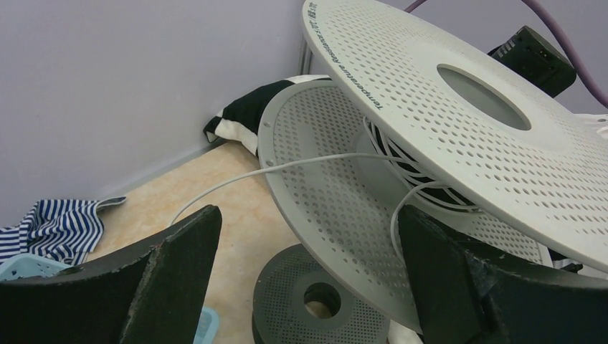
> Robot, how far forward along the gripper's axis is the grey spool at (294, 281) from your fingertips? Measure in millimetres. Roughly is fine. Just the number.
92
> In the left-right direction, how far is the grey spool at (294, 281) from the fingers? Measure in millimetres. Roughly is fine. Just the number. Positive means right.
-22
